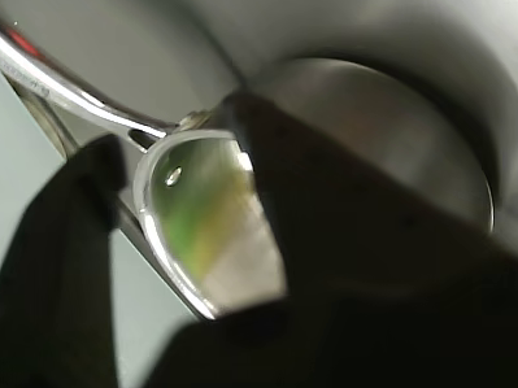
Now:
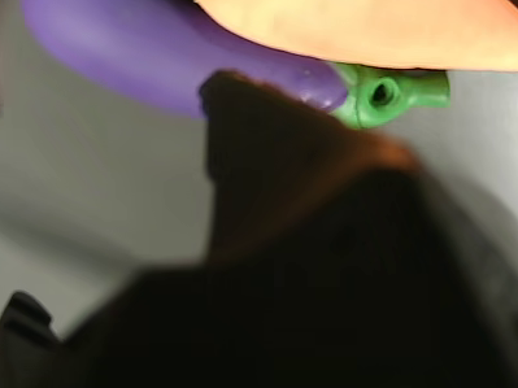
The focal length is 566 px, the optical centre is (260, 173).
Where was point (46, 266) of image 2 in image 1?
out of view
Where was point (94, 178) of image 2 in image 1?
out of view
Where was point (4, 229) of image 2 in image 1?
out of view
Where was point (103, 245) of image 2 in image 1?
out of view
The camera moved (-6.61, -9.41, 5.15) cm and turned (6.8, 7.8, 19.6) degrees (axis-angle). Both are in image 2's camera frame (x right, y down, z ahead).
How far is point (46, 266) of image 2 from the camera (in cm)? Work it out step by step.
Match in image 1: out of view, so can't triangulate
Estimated depth ≈ 33.9 cm
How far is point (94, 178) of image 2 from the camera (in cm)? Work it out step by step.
Match in image 1: out of view, so can't triangulate
Estimated depth ≈ 26.9 cm
